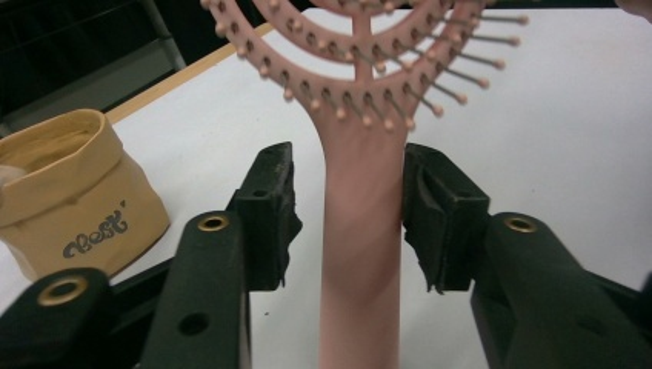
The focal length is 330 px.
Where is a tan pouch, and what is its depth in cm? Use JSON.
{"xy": [85, 216], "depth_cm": 17.2}
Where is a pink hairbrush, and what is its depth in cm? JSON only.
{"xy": [360, 109], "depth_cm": 9.1}
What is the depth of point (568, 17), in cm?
34.5
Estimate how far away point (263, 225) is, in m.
0.079
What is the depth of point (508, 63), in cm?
29.6
